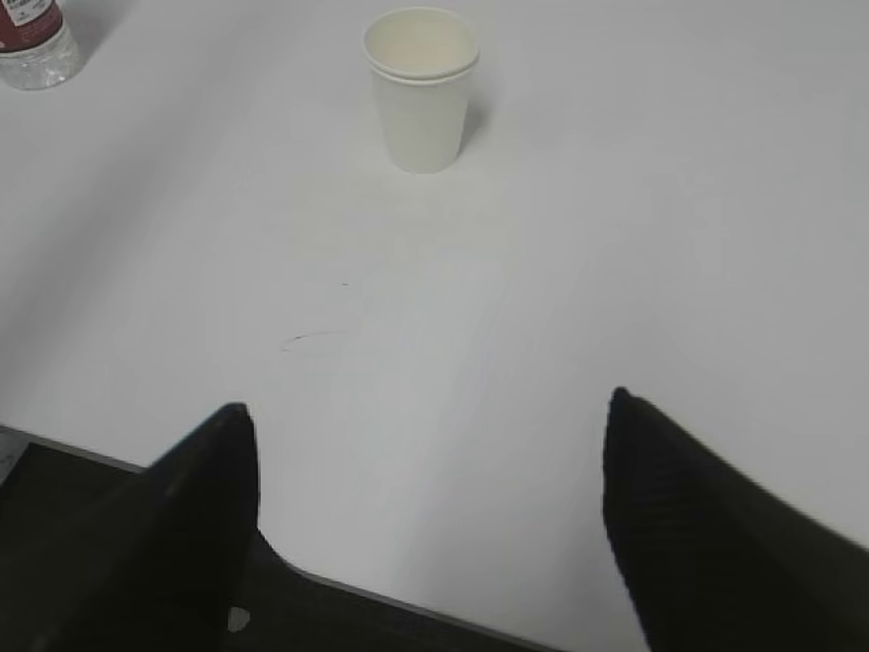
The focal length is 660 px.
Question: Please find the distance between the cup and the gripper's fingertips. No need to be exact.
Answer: Around 33 centimeters, I'd say.

